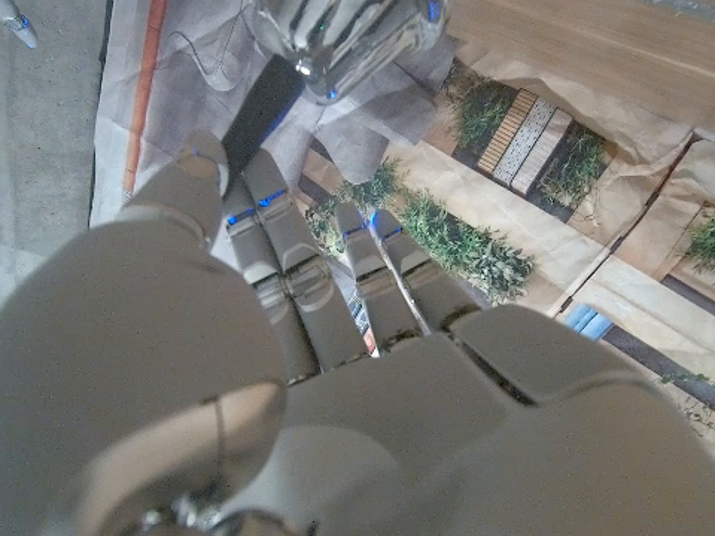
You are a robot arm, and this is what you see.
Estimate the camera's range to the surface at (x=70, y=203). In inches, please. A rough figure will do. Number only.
34
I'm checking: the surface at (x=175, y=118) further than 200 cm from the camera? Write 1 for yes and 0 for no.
0
